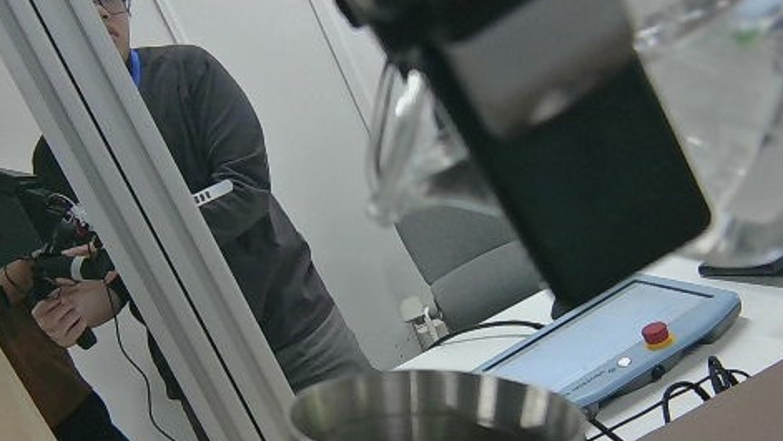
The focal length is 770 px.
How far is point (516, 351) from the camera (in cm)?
105.1
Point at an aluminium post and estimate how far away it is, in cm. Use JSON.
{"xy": [118, 210], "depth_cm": 48.2}
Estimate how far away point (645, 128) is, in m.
0.139
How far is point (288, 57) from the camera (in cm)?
237.8
